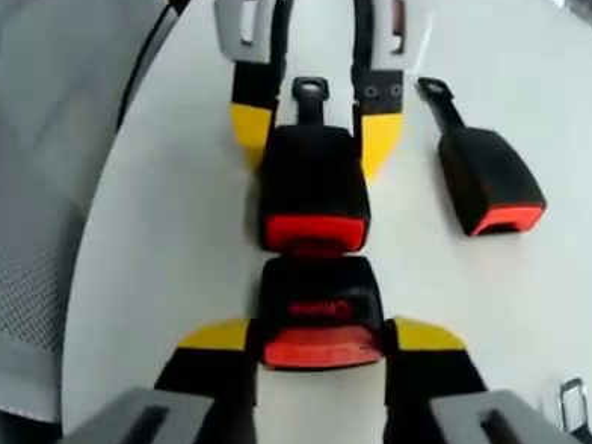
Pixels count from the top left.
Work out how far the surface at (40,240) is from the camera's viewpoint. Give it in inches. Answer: It's about 5.9in away.
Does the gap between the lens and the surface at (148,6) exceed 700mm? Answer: No
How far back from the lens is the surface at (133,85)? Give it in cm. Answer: Close to 25.3cm.
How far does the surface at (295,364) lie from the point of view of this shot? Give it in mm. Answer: It's about 116mm away.
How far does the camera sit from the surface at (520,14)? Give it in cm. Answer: Around 44.1cm.
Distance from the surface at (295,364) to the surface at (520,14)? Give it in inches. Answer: Around 29.3in, point to point.
